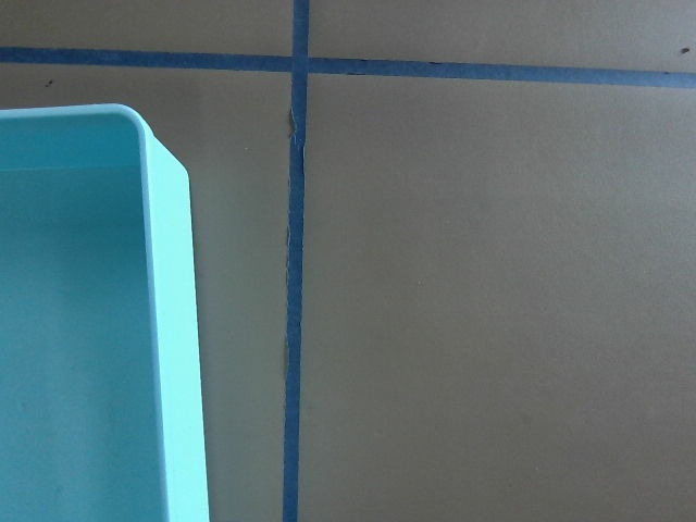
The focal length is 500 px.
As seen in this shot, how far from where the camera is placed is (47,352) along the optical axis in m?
0.328

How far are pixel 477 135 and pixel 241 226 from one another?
172 mm

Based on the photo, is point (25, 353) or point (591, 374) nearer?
point (25, 353)

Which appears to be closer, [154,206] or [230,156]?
[154,206]

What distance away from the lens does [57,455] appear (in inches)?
13.03

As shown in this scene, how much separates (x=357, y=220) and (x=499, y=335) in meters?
0.128

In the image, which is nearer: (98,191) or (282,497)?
(98,191)

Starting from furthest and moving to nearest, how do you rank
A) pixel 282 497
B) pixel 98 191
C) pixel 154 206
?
1. pixel 282 497
2. pixel 98 191
3. pixel 154 206

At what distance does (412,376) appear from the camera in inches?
13.75

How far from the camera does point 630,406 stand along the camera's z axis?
35.8 cm

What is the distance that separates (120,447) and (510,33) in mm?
383

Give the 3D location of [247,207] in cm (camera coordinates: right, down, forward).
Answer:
(-6.8, -3.5, 33.8)

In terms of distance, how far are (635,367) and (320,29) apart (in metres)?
0.322

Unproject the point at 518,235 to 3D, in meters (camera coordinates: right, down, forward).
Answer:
(0.118, -0.016, 0.349)

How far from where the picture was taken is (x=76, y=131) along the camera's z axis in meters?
0.250

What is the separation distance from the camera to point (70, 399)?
0.330 metres

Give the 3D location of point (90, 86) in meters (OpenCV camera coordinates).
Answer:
(-0.169, -0.113, 0.328)

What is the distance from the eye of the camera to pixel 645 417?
0.359m

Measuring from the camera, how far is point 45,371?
328 millimetres

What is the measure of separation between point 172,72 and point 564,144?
27.0 cm

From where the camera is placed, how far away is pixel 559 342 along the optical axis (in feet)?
1.160

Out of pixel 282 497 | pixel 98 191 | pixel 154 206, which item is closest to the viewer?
pixel 154 206

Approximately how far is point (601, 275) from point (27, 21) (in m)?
0.423
